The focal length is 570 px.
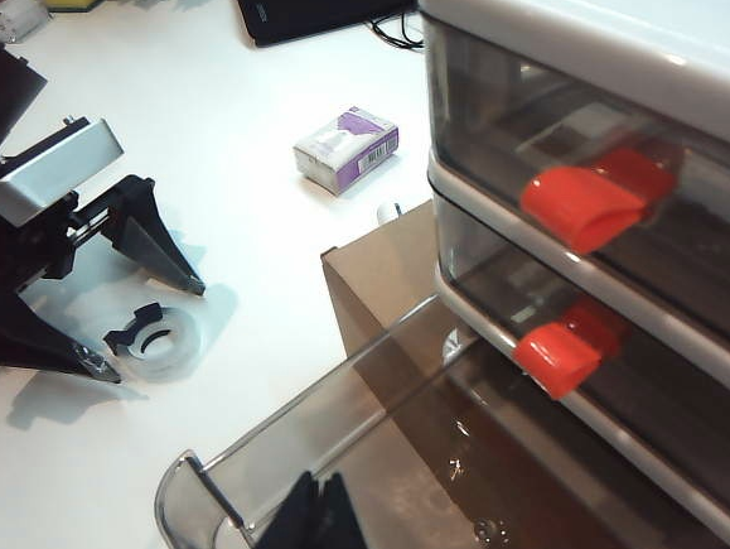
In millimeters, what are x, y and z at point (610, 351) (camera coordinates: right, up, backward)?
(61, -19, -141)

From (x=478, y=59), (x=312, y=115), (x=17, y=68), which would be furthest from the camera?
(x=312, y=115)

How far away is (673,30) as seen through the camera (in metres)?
0.094

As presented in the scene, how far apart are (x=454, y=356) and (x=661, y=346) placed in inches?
4.36

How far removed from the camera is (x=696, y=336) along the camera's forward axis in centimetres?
11.4

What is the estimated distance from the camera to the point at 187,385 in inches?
14.19

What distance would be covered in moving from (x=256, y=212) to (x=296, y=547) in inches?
15.88

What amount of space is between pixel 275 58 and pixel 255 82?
0.167ft

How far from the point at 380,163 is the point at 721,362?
390 mm

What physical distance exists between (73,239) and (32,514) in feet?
0.541

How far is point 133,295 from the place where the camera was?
41.9 cm

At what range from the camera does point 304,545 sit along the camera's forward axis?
0.083 meters

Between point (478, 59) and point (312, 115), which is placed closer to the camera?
point (478, 59)

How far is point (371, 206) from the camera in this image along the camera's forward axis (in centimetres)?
45.2

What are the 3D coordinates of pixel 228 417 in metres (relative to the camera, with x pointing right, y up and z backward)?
(-0.080, -0.084, -0.341)

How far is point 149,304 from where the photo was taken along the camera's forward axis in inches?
15.15

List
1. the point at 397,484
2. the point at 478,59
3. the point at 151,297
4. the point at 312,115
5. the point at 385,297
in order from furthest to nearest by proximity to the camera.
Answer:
the point at 312,115, the point at 151,297, the point at 397,484, the point at 385,297, the point at 478,59

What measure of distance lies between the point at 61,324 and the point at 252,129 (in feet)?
0.814

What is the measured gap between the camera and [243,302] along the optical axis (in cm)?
40.2

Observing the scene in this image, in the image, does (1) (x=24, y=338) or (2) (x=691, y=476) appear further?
(1) (x=24, y=338)

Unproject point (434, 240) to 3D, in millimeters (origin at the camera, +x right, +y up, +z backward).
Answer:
(35, 17, -291)

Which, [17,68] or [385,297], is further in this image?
[17,68]

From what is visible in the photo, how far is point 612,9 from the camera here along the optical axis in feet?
0.331
